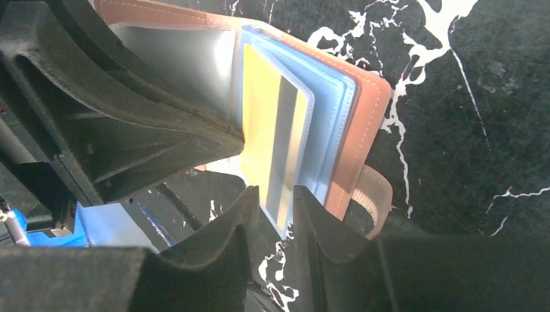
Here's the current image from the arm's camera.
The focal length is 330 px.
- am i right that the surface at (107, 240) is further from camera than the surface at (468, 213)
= Yes.
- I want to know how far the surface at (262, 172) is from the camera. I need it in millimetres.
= 182
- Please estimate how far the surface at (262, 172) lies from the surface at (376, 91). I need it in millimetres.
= 80
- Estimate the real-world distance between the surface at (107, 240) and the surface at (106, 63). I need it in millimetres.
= 681
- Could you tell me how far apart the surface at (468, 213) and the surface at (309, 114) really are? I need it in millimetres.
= 73
